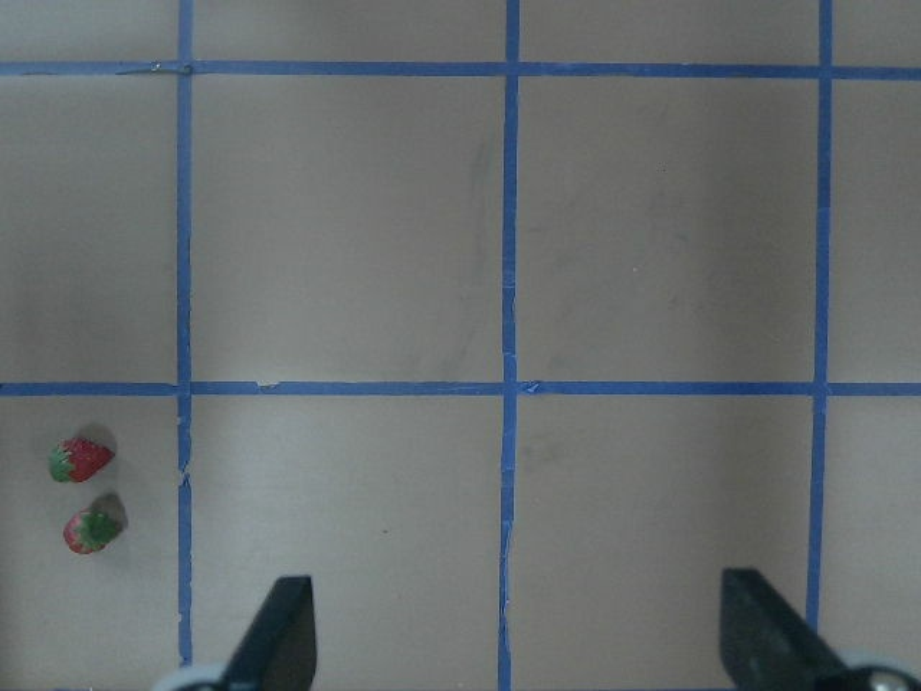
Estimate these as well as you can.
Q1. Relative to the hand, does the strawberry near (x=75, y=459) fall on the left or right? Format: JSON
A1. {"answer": "left"}

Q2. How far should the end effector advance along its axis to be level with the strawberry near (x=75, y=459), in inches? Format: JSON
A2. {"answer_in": 12.1}

